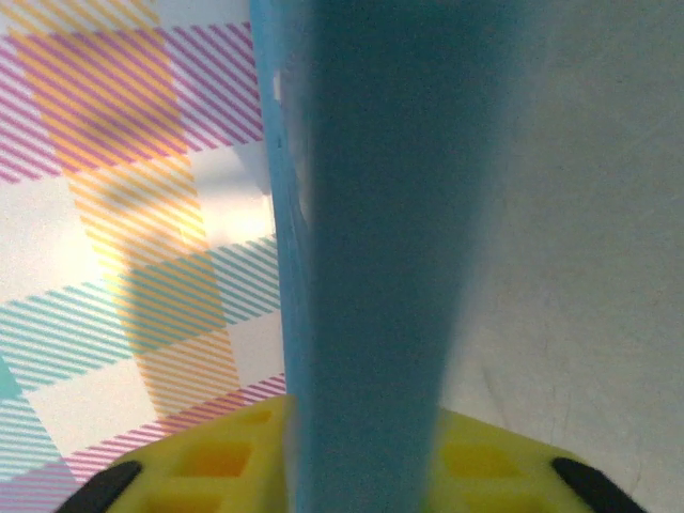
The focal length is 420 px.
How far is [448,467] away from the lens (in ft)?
0.234

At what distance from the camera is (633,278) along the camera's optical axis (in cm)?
12.4

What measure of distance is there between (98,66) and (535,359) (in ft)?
1.029

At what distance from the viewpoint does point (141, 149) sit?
0.312m

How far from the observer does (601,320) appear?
0.447 ft

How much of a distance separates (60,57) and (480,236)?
28.2cm

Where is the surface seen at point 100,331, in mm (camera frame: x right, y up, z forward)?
(-202, -63, 357)

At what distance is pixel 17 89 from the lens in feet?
0.869

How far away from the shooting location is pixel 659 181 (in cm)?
11.1

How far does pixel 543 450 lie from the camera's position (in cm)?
6.5

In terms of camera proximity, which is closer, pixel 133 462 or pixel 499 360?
pixel 133 462

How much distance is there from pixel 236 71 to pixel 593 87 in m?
0.268

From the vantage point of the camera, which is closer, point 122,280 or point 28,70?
point 28,70

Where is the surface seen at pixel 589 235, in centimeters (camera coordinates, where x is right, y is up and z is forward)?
(8.0, 0.7, 13.3)

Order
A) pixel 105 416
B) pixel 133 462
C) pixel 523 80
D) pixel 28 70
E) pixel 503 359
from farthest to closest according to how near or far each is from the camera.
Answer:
1. pixel 105 416
2. pixel 28 70
3. pixel 503 359
4. pixel 523 80
5. pixel 133 462

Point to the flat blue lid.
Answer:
[363,214]

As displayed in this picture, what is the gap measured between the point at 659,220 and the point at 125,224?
33.5 cm

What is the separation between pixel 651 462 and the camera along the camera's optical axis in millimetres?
136
